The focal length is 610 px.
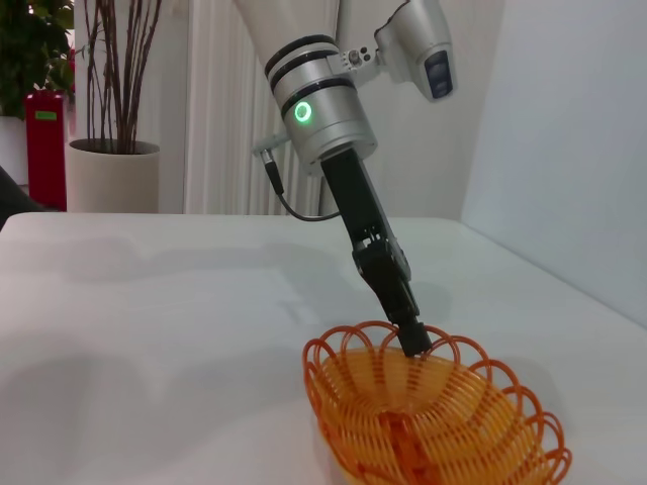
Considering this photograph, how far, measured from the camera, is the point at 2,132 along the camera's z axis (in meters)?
2.751

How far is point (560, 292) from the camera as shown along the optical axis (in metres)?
0.638

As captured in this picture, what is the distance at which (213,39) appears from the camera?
165.3 cm

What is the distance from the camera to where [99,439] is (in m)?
0.338

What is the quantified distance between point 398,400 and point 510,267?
35.2 cm

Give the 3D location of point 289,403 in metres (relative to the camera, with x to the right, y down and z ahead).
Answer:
(-0.026, 0.102, 0.390)

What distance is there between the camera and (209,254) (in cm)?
64.5

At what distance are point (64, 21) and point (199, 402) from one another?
2.683 meters

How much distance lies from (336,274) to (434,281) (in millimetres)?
102

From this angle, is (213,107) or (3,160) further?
(3,160)

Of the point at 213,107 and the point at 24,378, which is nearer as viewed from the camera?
the point at 24,378

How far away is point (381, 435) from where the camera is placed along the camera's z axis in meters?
0.360

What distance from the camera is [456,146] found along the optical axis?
43.74 inches

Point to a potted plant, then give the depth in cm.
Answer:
(111,172), 195.8 cm

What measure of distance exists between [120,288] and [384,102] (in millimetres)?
1014

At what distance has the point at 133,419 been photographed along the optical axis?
35.8 centimetres

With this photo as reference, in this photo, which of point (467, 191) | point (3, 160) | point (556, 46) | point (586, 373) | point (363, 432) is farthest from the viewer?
point (3, 160)

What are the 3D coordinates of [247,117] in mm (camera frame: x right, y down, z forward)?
(-238, -363, 1761)
